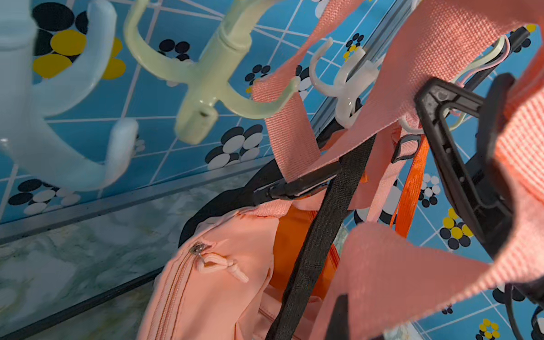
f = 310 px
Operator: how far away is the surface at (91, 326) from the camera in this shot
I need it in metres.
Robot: 0.517 m.
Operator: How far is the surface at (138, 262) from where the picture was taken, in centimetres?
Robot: 58.9 cm.
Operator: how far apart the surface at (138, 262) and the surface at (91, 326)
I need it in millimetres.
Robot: 97 mm.
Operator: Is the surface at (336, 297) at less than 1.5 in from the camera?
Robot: Nope.
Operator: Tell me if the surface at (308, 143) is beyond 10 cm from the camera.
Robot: Yep.
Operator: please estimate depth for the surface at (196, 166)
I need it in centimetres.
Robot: 74.6 cm.
